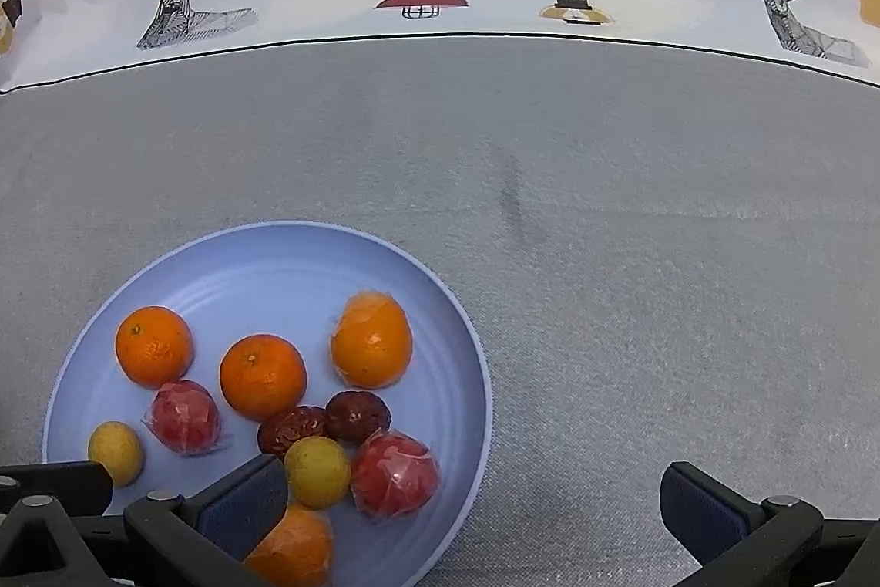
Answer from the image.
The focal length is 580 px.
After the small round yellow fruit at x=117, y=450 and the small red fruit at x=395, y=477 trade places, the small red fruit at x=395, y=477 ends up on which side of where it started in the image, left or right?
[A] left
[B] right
A
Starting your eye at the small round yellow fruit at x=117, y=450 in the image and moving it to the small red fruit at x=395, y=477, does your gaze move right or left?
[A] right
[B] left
A
